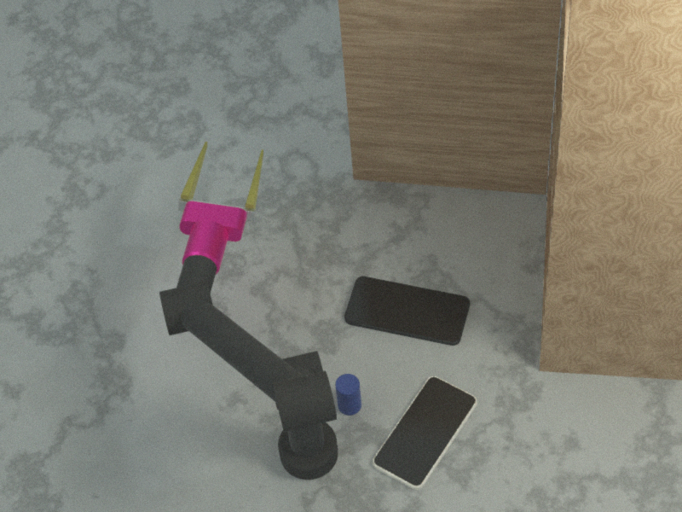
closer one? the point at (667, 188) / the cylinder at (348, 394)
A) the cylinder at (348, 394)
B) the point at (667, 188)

B) the point at (667, 188)

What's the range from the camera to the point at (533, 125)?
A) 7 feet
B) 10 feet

A) 7 feet

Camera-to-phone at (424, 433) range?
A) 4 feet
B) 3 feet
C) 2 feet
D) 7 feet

D) 7 feet

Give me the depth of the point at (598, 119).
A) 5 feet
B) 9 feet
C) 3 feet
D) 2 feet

A) 5 feet

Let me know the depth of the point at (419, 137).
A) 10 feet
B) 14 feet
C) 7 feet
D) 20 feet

C) 7 feet

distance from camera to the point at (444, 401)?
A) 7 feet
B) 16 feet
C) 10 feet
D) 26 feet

A) 7 feet

